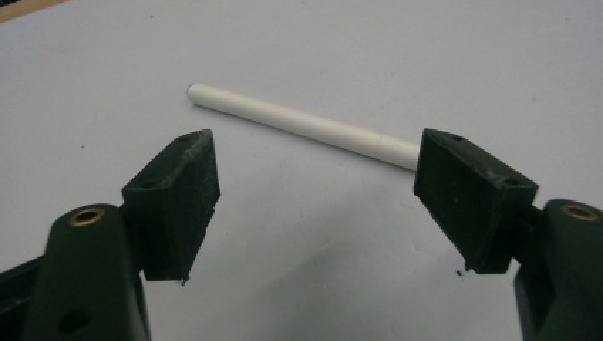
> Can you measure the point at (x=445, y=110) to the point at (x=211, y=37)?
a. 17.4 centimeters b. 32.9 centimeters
a
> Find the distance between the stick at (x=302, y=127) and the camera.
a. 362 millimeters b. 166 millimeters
b
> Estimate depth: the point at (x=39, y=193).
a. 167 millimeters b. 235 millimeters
a
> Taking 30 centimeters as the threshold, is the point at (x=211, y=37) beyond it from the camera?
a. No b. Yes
a
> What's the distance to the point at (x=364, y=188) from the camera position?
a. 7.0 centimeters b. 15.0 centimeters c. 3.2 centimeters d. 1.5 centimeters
b
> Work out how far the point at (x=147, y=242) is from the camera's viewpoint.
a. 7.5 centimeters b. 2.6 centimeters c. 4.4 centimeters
a
